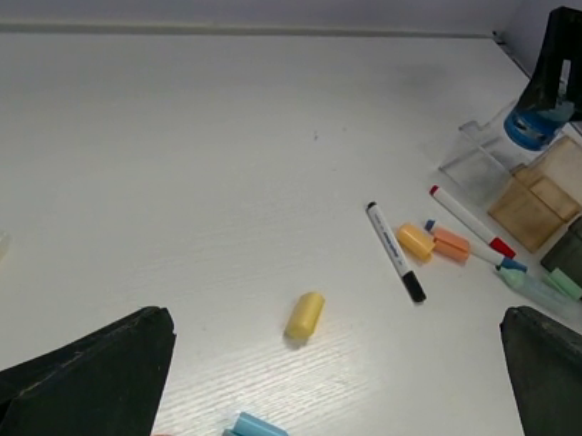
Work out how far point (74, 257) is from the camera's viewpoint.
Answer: 46.4cm from the camera.
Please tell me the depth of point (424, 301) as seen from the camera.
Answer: Looks like 52.5cm.
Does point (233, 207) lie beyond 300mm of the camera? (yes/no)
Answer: Yes.
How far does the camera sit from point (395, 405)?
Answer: It's 44.4cm away.
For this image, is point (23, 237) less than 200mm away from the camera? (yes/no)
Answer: No.
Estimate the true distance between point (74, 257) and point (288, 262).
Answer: About 17.7cm.
